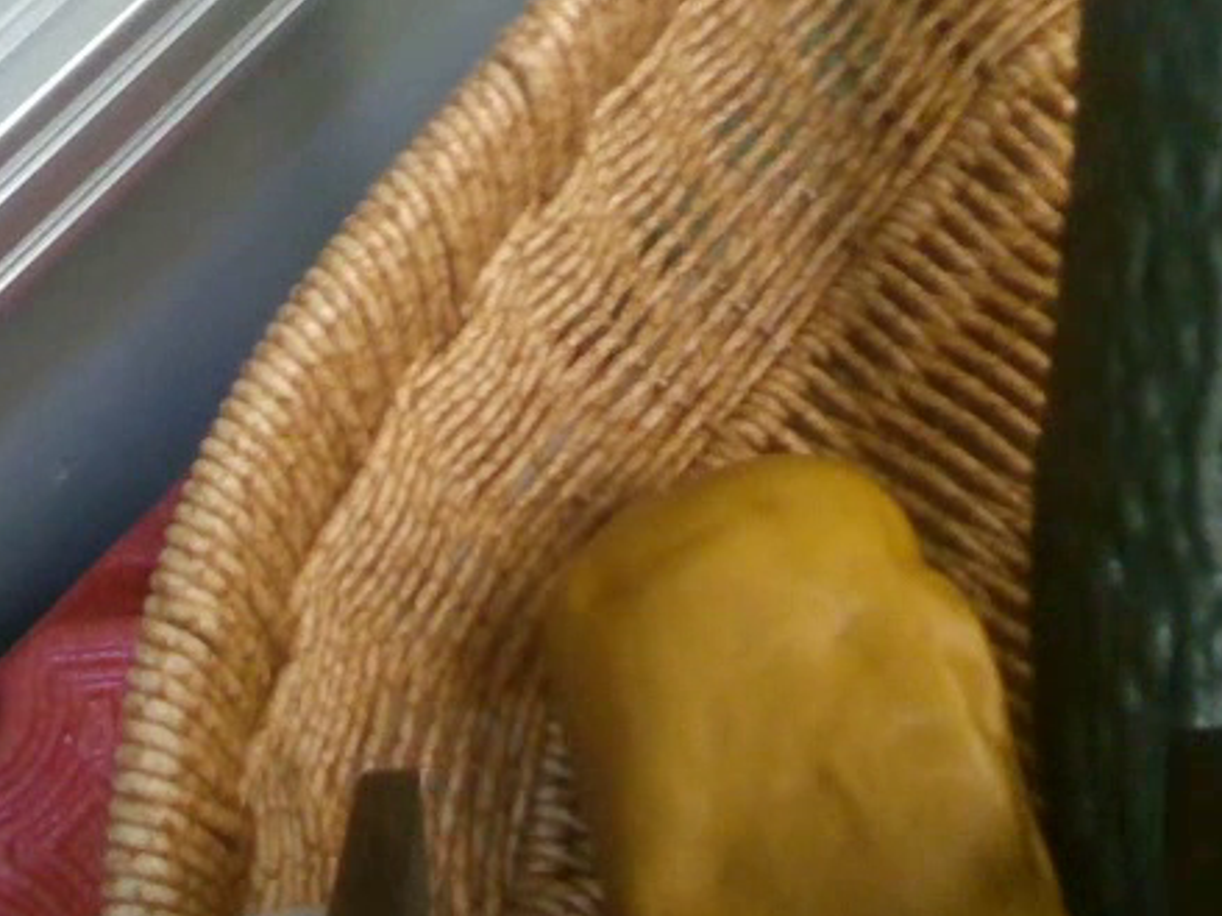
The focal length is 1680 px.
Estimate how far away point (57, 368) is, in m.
0.499
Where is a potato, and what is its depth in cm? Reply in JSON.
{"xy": [814, 758], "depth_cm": 20.6}
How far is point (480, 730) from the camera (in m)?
0.247
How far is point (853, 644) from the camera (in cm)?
21.1
